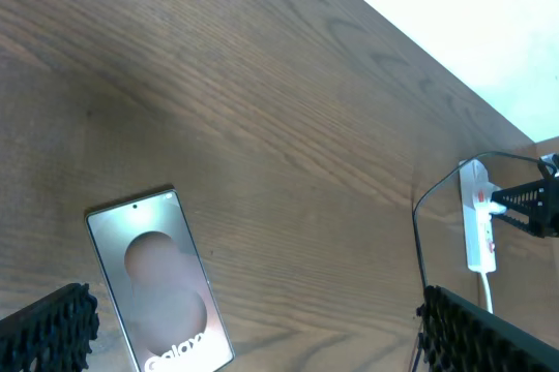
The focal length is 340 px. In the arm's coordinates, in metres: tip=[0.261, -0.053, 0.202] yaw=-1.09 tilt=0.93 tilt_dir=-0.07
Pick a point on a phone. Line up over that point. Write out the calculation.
Phone: pixel (160, 290)
Going straight down, the gripper lands at: (108, 292)
Offset right in the image: about 0.039 m
Offset up in the image: about 0.002 m
Image right, in the arm's axes = (cos(yaw), sin(yaw)) = (cos(-1.09), sin(-1.09)) = (0.462, -0.887)
Image up, in the arm's axes = (-sin(yaw), cos(yaw)) = (0.887, 0.462)
Move = offset right * image right + offset up * image up = 0.039 * (0.462, -0.887) + 0.002 * (0.887, 0.462) = (0.020, -0.034) m
Goal = tip + move = (0.261, -0.053) + (0.020, -0.034) = (0.281, -0.087) m
Distance to move = sqrt(0.020^2 + (-0.034)^2) = 0.039 m
Lined up before the move (within 0.02 m)? 0.039 >= 0.02, so no
